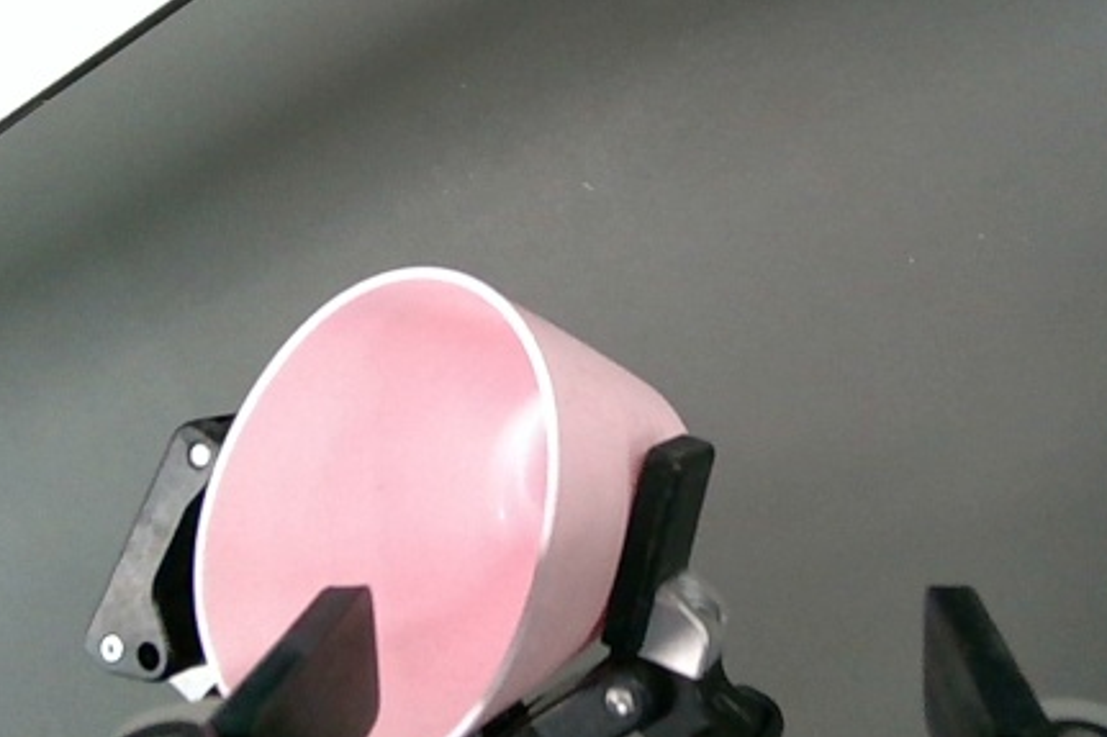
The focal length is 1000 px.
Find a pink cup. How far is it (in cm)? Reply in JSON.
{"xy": [435, 450], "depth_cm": 20.7}
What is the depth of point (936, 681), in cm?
14.3
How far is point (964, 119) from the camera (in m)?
0.570
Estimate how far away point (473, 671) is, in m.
0.183
